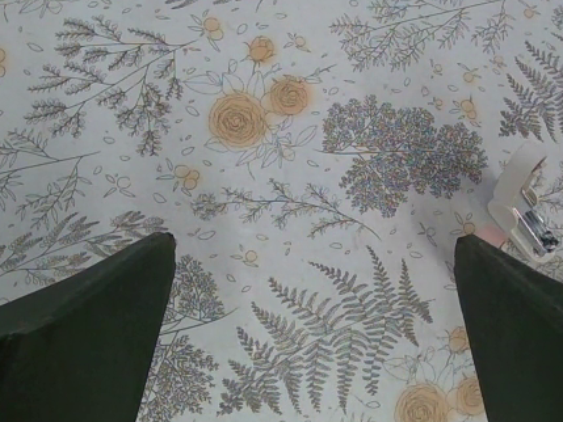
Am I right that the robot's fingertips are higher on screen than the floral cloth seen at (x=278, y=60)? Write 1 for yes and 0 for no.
0.
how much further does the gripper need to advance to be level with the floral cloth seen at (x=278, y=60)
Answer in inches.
About 8.6 in.
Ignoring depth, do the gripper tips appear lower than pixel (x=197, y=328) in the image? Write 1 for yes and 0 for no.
0.
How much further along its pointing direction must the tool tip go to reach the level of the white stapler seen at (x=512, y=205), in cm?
About 13.8 cm.
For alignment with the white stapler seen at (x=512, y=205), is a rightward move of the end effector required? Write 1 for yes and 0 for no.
1
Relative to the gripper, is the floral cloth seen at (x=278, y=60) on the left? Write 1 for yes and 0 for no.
1
